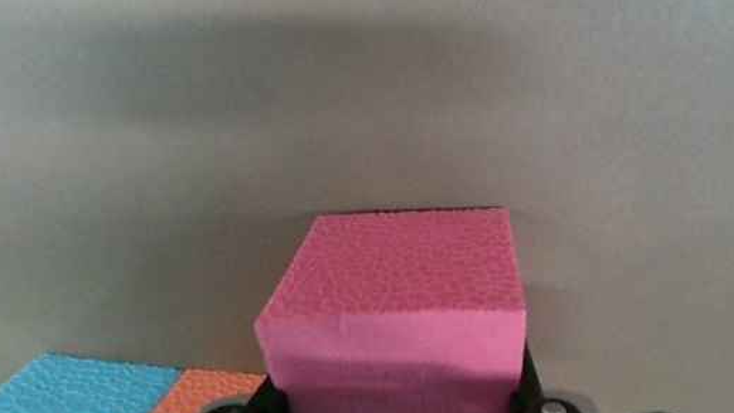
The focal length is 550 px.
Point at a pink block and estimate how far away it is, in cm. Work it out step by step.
Location: (392, 325)
Edges: (265, 356), (522, 351)
Apparent span = √((522 - 265)² + (356 - 351)²) = 257 px
Real span ≈ 5.6 cm
Distance from the camera = focal length · real span / apparent span = 550 · 5.6 / 257 = 12.0 cm
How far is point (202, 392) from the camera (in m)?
0.197
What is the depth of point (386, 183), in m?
0.175
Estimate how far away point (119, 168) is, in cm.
18.3
